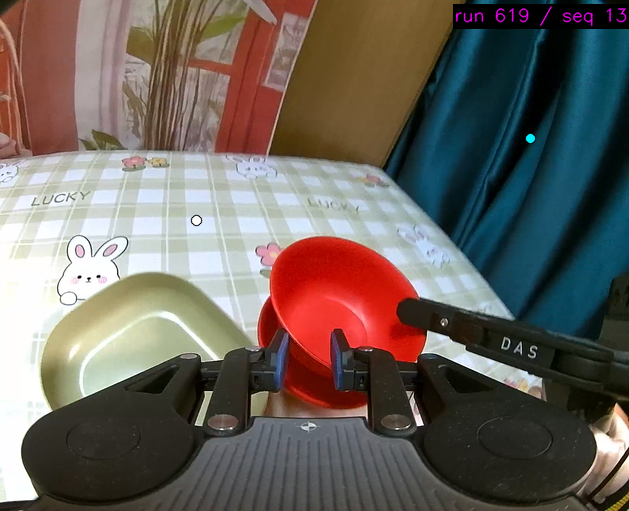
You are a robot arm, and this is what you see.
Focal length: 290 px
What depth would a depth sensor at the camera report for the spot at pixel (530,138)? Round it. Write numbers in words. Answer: forty-one centimetres
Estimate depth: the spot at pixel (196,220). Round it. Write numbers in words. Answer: thirty-two centimetres
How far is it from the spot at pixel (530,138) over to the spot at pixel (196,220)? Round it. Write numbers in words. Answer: fifty-nine centimetres
